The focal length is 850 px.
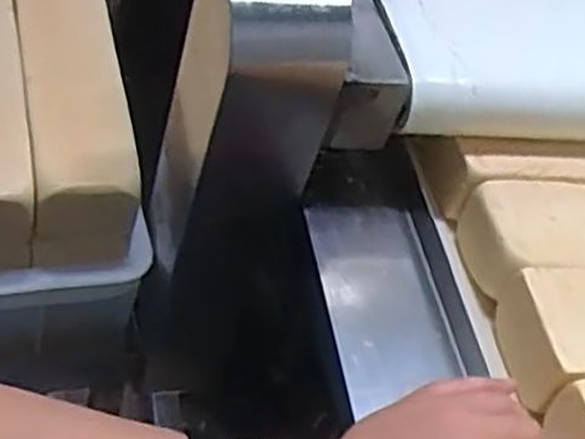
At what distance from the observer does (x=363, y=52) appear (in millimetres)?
539

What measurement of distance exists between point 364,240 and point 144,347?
23.9cm

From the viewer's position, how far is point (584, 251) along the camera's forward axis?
1.841 ft

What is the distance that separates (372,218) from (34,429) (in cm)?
28.0

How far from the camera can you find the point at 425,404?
0.456 m

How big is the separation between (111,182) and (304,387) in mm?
232

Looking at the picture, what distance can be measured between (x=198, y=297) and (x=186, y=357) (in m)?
0.055

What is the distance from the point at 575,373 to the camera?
1.598 feet

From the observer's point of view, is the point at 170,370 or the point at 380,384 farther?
the point at 170,370

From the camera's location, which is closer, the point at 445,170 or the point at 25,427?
the point at 25,427

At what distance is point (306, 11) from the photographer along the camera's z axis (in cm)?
49.4

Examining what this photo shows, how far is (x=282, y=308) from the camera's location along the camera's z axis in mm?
671

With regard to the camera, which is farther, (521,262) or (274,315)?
(274,315)

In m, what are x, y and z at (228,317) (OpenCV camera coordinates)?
(-0.051, 0.078, 0.685)

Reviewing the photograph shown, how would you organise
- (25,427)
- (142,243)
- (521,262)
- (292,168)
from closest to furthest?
(25,427) < (521,262) < (292,168) < (142,243)

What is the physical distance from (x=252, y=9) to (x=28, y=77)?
0.644 ft

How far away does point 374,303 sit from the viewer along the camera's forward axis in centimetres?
55.3

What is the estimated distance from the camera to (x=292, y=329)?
0.675m

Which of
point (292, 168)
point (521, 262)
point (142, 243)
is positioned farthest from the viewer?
point (142, 243)

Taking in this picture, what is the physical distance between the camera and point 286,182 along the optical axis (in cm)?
61.5

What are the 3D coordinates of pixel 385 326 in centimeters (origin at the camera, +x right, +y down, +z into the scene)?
(5.8, 6.7, 54.8)

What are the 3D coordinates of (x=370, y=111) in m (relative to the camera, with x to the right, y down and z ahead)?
(0.049, -0.069, 0.543)

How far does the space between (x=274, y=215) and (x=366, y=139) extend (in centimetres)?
11.0
